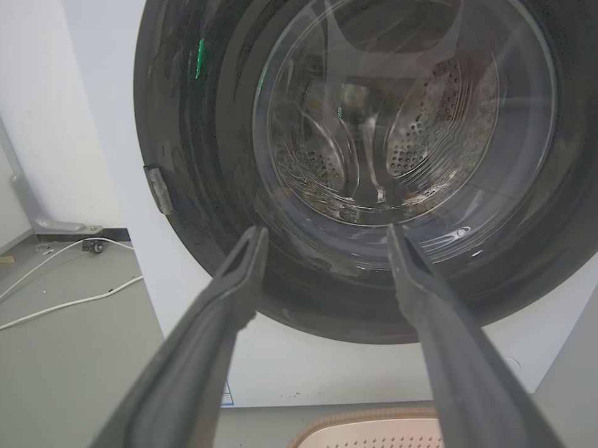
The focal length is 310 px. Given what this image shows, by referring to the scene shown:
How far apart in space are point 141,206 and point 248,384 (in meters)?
0.331

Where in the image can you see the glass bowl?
[404, 125]

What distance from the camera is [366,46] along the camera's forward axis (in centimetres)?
28.7

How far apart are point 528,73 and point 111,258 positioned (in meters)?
1.138

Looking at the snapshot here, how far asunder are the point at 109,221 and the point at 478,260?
3.694ft

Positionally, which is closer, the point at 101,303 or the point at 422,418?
the point at 422,418

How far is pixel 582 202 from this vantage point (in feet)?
0.931

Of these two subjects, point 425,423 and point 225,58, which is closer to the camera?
point 225,58

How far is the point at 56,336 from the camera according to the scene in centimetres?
75.9

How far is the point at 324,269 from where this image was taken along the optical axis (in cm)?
36.6

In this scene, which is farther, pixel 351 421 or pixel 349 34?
pixel 351 421

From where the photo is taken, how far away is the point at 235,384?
503 millimetres

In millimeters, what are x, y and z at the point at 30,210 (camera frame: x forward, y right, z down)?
(1045, -854, -44)

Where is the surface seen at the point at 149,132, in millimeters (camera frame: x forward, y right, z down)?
(275, -128, -79)

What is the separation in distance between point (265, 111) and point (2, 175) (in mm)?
1064

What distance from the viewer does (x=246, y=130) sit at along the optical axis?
30.6 cm

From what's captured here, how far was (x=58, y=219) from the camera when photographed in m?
1.087

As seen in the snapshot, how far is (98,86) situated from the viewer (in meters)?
0.290
